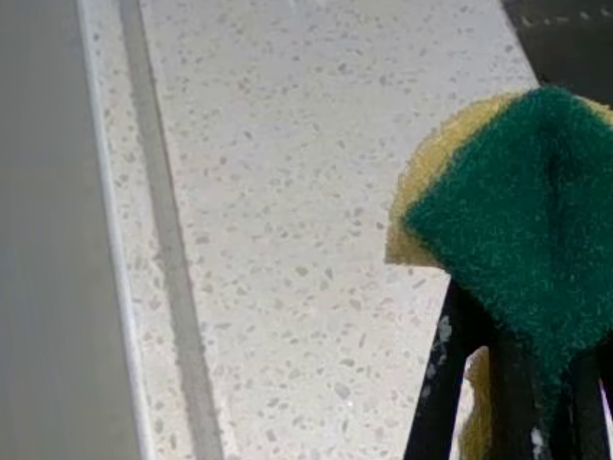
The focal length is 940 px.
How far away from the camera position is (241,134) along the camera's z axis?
1.298 feet

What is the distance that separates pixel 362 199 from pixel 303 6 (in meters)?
0.112

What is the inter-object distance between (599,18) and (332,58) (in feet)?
1.208

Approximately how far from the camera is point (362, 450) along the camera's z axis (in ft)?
1.016

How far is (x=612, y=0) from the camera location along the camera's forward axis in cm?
70.8

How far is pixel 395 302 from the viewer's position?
33.9 centimetres

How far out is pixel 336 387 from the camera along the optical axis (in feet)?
1.062

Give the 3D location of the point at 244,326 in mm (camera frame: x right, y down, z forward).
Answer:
(-21, 35, 344)

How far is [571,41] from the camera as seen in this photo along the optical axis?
0.693 m

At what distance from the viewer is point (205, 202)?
1.243 ft

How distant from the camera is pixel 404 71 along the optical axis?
402 mm

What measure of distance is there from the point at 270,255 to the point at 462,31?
0.136 metres

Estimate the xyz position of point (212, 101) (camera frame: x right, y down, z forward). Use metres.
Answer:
(-0.037, -0.053, 0.409)

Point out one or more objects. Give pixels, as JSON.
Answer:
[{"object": "green-and-yellow sponge", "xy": [551, 218]}]
